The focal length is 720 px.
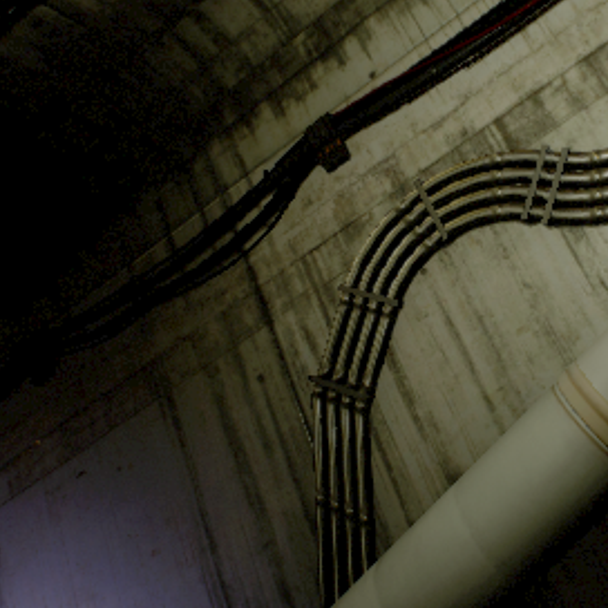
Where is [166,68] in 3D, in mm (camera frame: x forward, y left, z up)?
(5770, 988, 1830)

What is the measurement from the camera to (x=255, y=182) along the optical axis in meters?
5.35

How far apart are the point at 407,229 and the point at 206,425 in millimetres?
1986

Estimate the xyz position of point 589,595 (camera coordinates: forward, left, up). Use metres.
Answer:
(3.54, -1.48, -1.50)

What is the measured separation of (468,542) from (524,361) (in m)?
1.47

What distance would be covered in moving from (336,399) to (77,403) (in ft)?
7.83

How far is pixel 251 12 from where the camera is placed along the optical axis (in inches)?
214

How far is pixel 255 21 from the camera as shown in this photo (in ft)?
17.9

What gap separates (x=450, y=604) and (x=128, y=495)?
330cm

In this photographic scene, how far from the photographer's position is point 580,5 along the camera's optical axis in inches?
158

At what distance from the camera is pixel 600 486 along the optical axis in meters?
2.52

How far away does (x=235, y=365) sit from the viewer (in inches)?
204

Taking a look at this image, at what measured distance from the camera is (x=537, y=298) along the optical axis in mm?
3929

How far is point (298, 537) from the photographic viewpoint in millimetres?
4655

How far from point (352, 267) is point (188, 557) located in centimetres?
223

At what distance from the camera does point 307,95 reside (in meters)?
5.19

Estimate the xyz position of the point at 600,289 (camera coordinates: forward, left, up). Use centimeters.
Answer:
(371, -165, 8)
